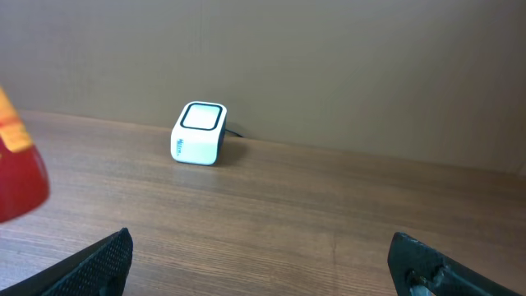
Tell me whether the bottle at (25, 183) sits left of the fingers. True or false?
true
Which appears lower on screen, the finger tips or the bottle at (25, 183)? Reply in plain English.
The finger tips are lower in the photo.
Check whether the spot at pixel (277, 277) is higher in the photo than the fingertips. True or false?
False.
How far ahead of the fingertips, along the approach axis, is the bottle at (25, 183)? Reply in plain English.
In the pointing direction, the distance still to close between the jaws and the bottle at (25, 183) is 10.2cm.
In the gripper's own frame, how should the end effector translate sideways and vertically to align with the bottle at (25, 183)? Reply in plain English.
Aligning the claw with the bottle at (25, 183) in gripper coordinates takes 18.4cm left and 4.0cm down.
